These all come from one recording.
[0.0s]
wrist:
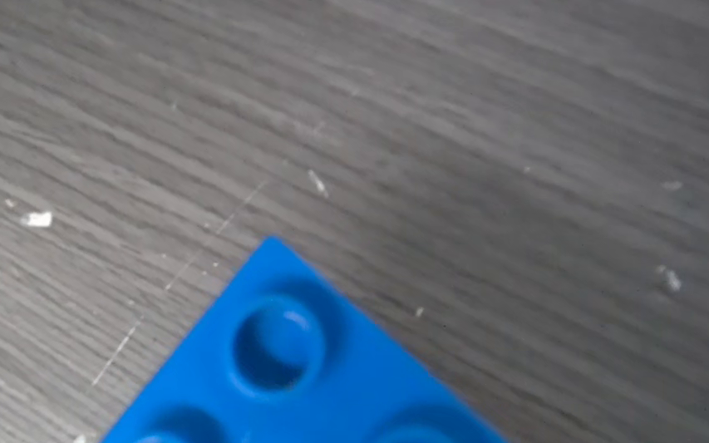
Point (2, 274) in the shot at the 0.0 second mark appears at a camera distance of 107 mm.
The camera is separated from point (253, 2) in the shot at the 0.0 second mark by 120 mm.
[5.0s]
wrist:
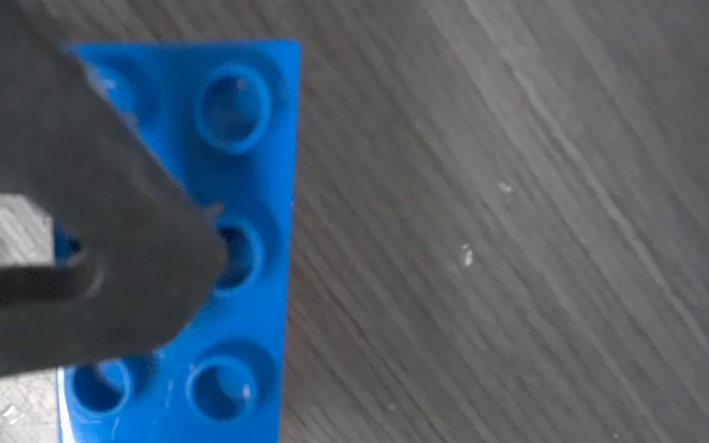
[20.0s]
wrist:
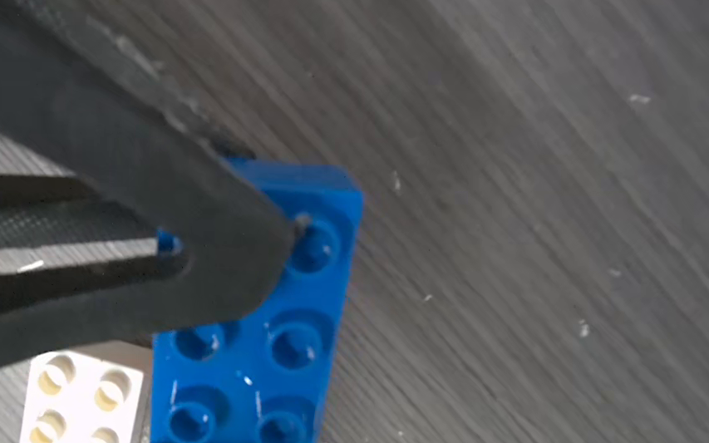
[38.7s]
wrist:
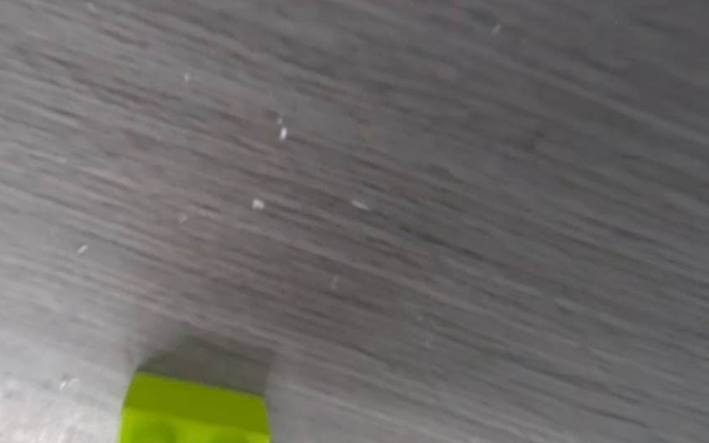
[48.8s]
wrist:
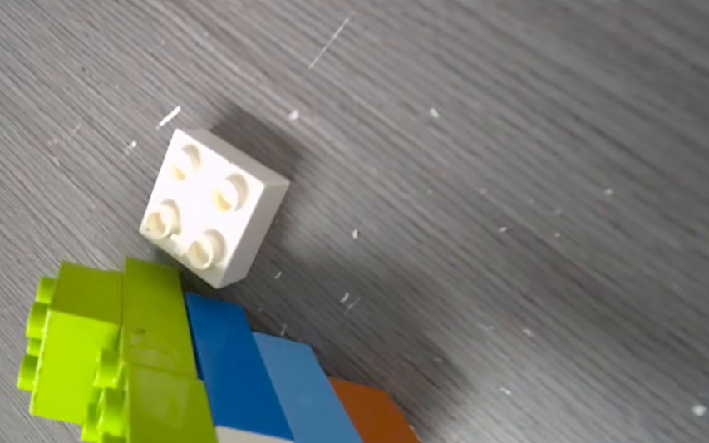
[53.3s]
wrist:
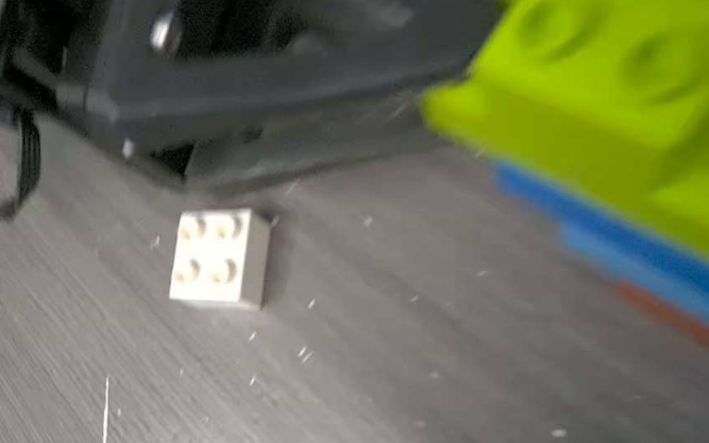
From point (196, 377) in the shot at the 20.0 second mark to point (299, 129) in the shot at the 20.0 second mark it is 80 mm.
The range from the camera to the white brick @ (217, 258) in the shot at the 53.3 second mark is 205 mm.
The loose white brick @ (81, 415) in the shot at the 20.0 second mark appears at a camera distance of 132 mm.
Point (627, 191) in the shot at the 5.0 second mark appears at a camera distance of 137 mm.
